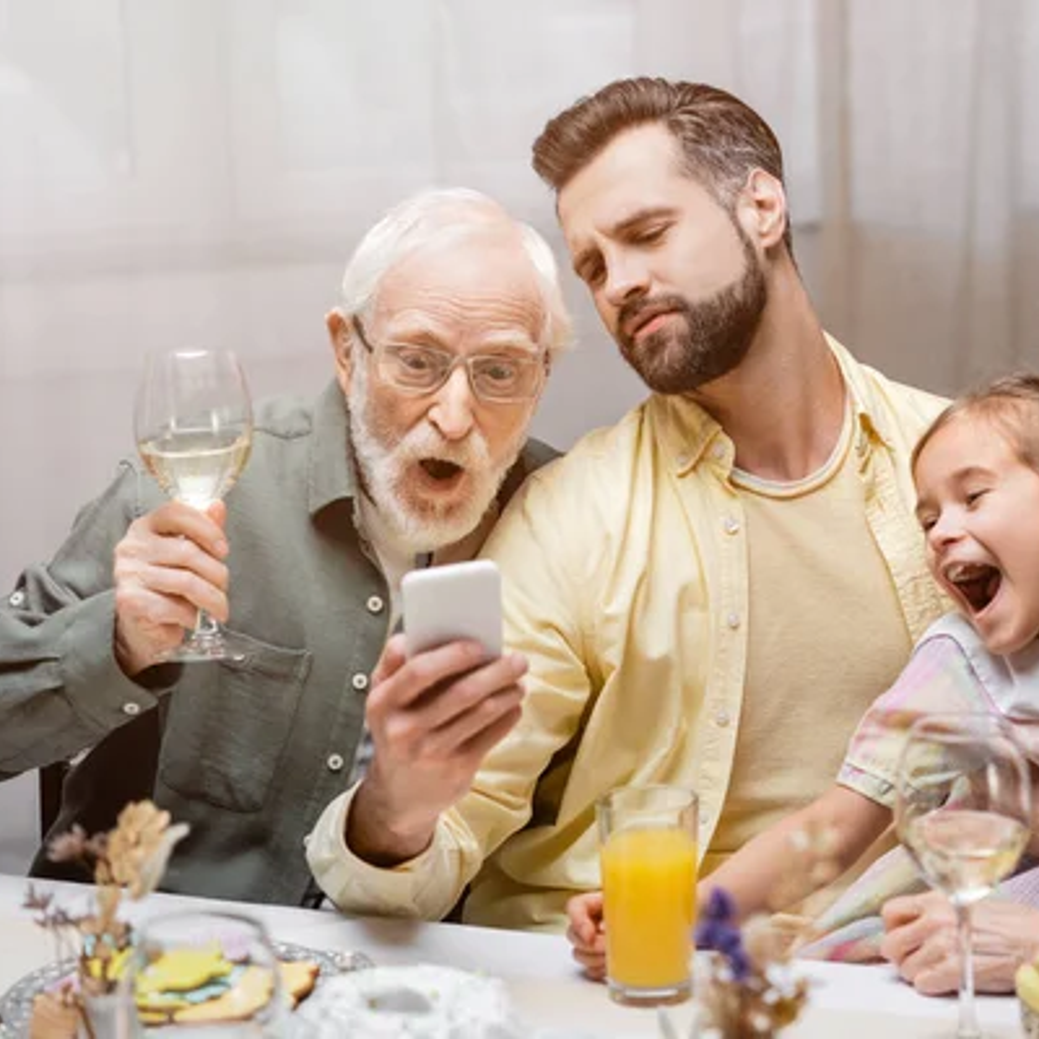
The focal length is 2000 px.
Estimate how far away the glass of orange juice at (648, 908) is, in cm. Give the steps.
Endpoints: (646, 785), (653, 1006)
Real size ≈ 18.6 cm
Apparent size = √((653 - 646)² + (1006 - 785)²) = 221 px
Depth = focal length × real size / apparent size = 2000 × 18.6 / 221 = 168.3 cm
